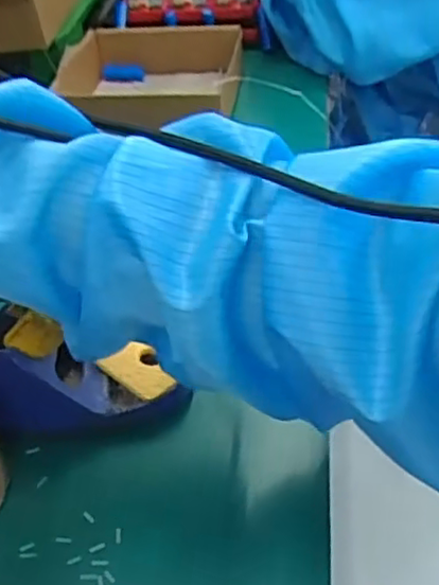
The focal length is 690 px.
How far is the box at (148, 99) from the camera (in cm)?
80.9
